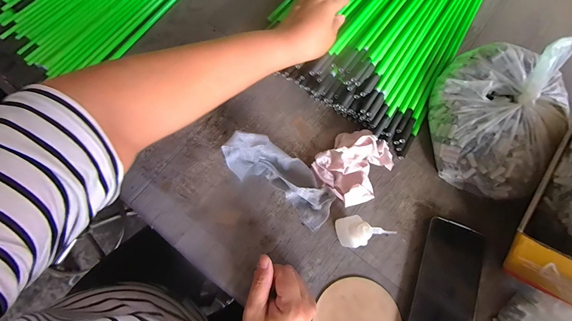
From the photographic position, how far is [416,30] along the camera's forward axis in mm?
393

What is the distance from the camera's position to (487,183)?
327 millimetres

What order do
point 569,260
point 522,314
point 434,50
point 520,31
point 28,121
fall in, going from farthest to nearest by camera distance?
point 520,31, point 434,50, point 522,314, point 569,260, point 28,121

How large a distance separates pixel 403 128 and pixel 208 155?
0.911 feet

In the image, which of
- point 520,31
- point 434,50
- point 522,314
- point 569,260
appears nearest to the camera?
point 569,260

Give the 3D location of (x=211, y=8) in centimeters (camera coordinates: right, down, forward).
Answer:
(-12.7, -25.8, 44.4)

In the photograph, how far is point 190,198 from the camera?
0.352 m

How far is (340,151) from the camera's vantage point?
1.144ft

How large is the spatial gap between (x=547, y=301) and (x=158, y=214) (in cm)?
47.7

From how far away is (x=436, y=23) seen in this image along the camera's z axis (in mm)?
410

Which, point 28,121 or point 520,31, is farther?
point 520,31

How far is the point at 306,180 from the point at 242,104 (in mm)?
151

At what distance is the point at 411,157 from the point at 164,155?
1.157 feet

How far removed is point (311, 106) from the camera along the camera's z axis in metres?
0.396

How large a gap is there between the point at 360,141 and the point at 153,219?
0.290 metres

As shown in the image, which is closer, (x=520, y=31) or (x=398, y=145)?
(x=398, y=145)

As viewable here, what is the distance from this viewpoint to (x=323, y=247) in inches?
13.38

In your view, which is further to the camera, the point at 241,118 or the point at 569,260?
the point at 241,118

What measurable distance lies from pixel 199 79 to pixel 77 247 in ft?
3.782

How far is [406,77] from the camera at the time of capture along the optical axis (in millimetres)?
381

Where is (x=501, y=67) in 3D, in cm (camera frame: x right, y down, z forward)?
(28.9, -12.5, 35.0)

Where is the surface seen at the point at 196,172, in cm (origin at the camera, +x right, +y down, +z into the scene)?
(-12.4, 1.7, 36.2)

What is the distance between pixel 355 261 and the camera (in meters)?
0.335
